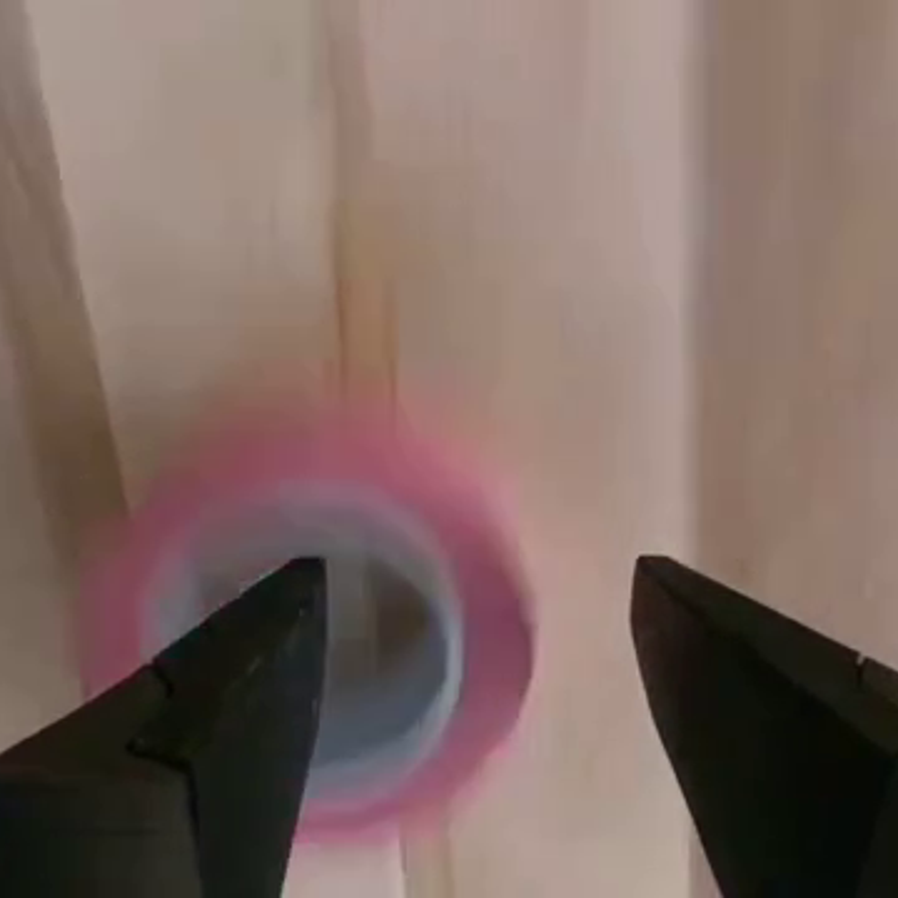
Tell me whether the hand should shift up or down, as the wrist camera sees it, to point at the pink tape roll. up
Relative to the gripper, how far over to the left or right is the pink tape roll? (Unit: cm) left 2 cm
